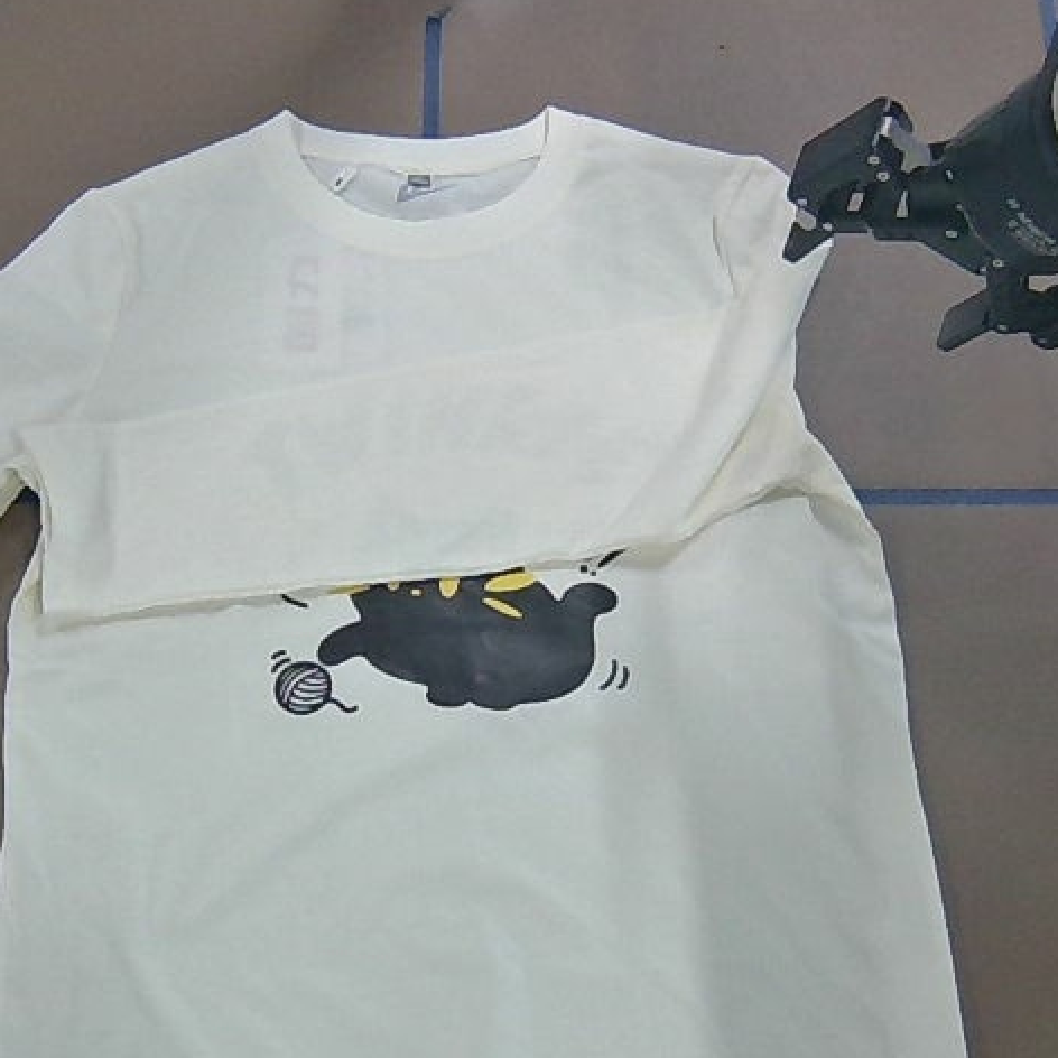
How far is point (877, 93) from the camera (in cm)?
101.4
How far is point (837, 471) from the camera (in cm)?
88.8
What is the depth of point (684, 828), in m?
0.83
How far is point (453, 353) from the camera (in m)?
0.93
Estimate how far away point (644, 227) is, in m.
0.97
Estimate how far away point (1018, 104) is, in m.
0.61
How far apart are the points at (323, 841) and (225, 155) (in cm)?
44.7
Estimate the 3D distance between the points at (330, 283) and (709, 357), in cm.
23.1
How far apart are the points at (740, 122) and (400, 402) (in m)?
0.30
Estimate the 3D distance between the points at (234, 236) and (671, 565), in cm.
33.8
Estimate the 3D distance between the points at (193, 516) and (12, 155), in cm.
28.3
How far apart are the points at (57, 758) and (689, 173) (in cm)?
52.4
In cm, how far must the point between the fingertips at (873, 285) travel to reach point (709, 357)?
16.8
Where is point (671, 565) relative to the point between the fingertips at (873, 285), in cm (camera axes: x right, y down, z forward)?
-8.3, 12.8, 11.8
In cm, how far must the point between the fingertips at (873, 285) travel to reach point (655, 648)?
22.2
